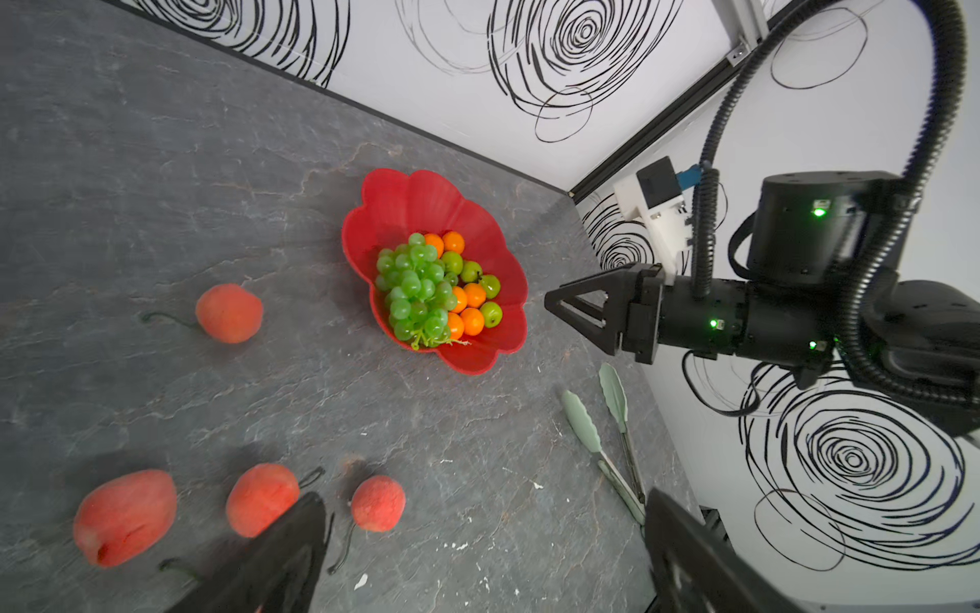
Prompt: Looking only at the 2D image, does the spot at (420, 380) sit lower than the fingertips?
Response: No.

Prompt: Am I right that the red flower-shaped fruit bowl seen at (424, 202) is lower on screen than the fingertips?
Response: No.

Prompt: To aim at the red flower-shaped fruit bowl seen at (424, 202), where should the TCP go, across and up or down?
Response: The end effector points straight at the red flower-shaped fruit bowl seen at (424, 202) after shifting 7.6 centimeters left and 0.5 centimeters up.

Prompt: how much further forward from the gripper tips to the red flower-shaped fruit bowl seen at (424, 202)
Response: The remaining forward travel before the fingers are even with the red flower-shaped fruit bowl seen at (424, 202) is 40.1 centimeters.

